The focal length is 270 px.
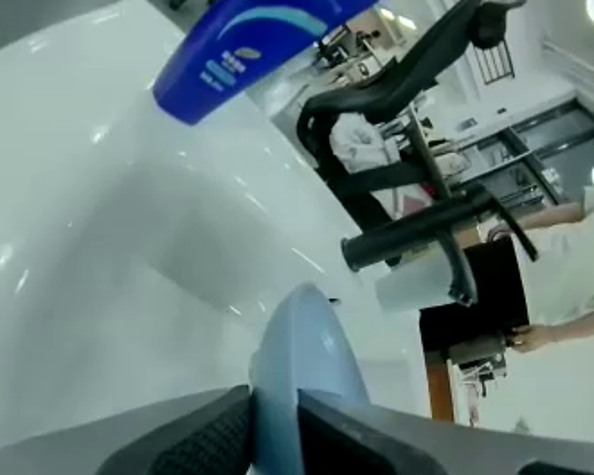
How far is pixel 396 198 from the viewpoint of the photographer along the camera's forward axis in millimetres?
701

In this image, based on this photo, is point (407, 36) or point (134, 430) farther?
point (407, 36)

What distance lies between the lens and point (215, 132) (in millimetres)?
205

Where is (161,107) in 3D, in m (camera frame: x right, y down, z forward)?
(-0.090, -0.091, 0.164)

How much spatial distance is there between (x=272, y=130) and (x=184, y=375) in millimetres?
240

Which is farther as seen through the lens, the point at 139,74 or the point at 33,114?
the point at 139,74

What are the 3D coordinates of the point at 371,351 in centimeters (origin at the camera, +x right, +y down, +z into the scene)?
(10.5, 15.5, 35.3)

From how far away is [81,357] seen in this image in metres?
0.09

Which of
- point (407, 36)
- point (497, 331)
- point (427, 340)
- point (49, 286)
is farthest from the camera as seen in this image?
point (407, 36)

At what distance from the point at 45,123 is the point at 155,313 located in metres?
0.12

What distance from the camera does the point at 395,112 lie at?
741 millimetres

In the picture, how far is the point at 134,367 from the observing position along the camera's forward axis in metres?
0.11

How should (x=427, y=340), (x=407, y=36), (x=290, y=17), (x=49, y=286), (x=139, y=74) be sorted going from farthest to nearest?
(x=407, y=36)
(x=427, y=340)
(x=139, y=74)
(x=290, y=17)
(x=49, y=286)

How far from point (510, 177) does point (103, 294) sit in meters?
5.60

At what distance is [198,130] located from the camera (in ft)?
0.62

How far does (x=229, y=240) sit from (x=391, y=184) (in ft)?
1.92

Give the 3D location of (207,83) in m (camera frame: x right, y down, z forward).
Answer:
(-0.053, -0.098, 0.154)

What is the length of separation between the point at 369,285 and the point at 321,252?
0.13 meters

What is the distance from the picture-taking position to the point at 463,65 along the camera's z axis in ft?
15.05

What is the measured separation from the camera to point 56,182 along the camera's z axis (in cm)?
9.8

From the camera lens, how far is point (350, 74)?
367.9cm

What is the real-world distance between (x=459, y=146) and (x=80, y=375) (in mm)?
5979

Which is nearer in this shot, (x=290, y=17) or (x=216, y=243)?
(x=290, y=17)
